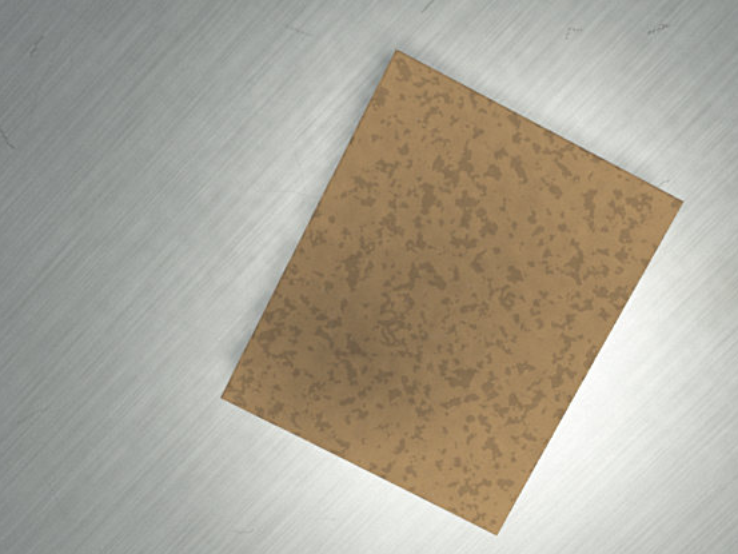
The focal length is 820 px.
Question: Tell me the distance from the viewpoint to the box at (449,294). Use cm. Tell me briefly.
Answer: It's 26.3 centimetres away.

Question: How much farther into the scene does the point at (286,529) lie than the point at (394,224)? Use cm. Tell me briefly.
Answer: My estimate is 4.3 centimetres.

Question: Please tell me the depth of the point at (641,90) as seen from the camera. Use cm. Tell me briefly.
Answer: Approximately 28.1 centimetres.

Question: What's the 3D distance the point at (385,226) to the box at (449,294)? Use cm. Tell me briefly.
Answer: approx 3.0 centimetres

Question: How far is the point at (385,226) from me, looking through this camera? Use cm. Tell me briefly.
Answer: Its depth is about 26.1 centimetres.

